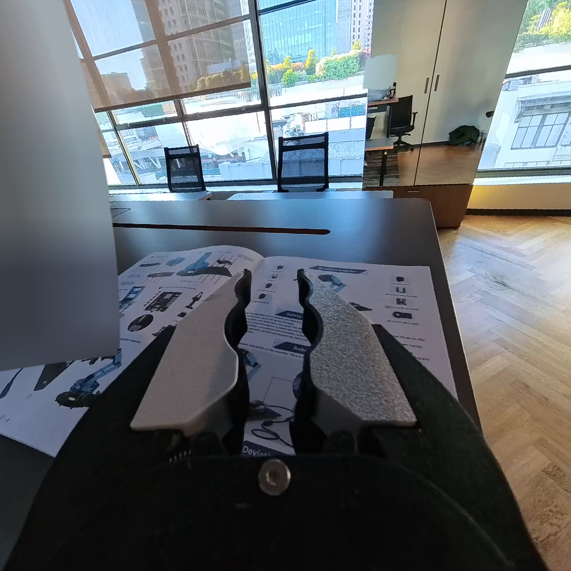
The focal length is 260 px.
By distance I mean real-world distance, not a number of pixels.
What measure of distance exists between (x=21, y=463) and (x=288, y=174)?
2482mm

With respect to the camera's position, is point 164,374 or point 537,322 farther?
point 537,322

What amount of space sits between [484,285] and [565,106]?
2.024m

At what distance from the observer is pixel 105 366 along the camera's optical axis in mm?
221

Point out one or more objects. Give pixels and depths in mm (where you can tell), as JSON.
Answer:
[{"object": "dark table", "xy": [372, 224], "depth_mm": 436}, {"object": "open printed booklet", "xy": [358, 303]}]

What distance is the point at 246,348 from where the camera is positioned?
0.770 feet

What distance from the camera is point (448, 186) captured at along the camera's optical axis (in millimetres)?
2490

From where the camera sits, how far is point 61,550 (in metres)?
0.039

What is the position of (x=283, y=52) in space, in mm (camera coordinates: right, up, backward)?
(-33, 2455, -2869)

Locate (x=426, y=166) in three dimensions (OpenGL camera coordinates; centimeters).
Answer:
(127.5, 107.9, -247.9)

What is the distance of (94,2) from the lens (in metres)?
3.082

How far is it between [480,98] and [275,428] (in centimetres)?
290.0

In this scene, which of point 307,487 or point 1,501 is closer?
point 307,487

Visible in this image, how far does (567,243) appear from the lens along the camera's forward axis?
2.253 metres

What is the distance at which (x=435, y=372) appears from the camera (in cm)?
19.8

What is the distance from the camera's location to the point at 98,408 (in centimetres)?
6.4

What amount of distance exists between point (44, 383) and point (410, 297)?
34.7 centimetres

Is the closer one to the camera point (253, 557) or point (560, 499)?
point (253, 557)
